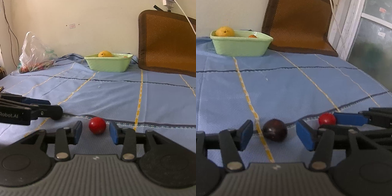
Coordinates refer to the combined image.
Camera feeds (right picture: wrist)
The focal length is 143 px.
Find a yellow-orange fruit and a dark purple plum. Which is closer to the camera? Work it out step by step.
Yellow-orange fruit: pixel (224, 31), depth ≈ 39.3 cm
Dark purple plum: pixel (274, 130), depth ≈ 14.9 cm
Compare the depths: 14.9 < 39.3
Answer: dark purple plum
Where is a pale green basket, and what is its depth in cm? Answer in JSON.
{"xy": [240, 45], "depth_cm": 33.8}
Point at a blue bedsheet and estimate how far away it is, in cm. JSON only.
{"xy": [197, 82], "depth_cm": 22.1}
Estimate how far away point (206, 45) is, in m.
0.388
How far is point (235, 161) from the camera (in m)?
0.062
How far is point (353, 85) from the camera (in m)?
0.350
